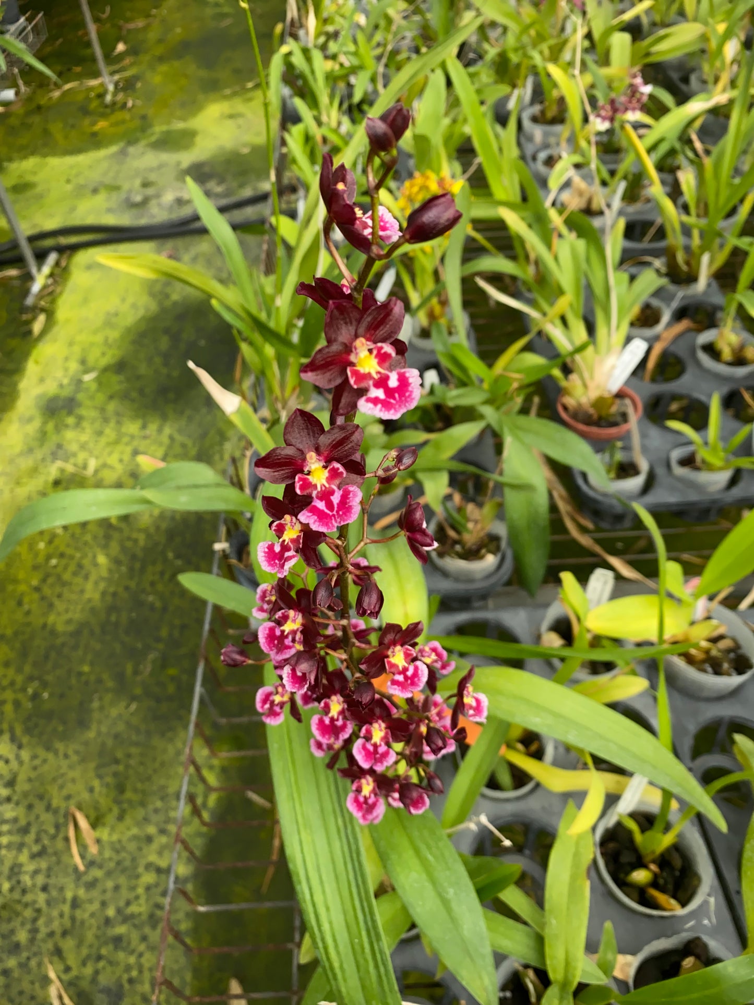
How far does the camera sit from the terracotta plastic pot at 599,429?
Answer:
864 millimetres
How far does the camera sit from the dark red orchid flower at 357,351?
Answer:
378 millimetres
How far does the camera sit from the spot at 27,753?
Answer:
885 millimetres
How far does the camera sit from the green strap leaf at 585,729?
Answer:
529 millimetres
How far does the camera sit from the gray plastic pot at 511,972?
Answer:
576 millimetres
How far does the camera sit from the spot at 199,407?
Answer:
1190 millimetres
